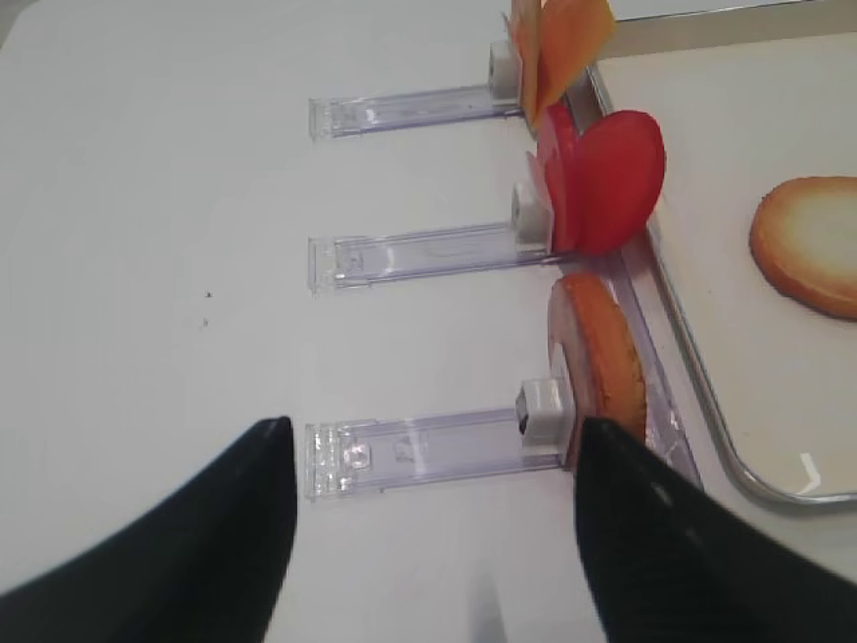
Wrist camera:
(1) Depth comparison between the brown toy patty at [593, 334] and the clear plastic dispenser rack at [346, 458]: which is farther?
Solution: The clear plastic dispenser rack
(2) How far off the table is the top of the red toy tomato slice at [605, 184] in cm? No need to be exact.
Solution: 8 cm
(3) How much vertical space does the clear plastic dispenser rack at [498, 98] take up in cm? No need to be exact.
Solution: 4 cm
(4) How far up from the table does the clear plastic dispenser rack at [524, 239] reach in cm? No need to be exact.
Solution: 4 cm
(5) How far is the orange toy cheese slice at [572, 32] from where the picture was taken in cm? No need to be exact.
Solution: 41 cm
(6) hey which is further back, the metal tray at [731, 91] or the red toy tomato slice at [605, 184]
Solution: The metal tray
